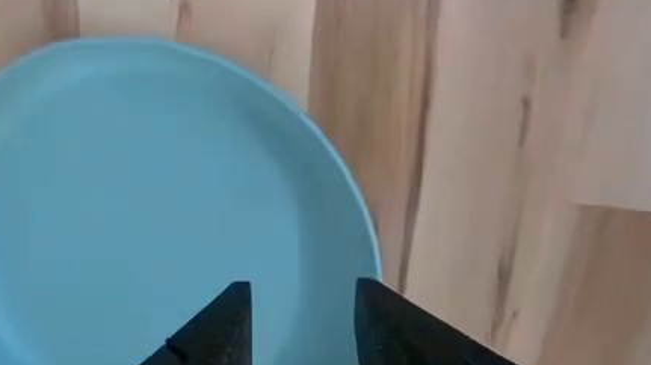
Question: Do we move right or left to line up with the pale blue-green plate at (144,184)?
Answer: Left

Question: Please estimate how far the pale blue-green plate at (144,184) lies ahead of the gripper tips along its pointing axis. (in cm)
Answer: 9.9 cm

